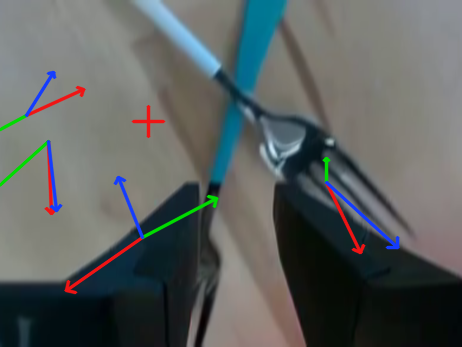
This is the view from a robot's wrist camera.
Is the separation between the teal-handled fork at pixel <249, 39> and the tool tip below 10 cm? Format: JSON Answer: {"answer": true}
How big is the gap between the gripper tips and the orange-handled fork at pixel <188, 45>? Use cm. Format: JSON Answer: {"answer_cm": 5.3}
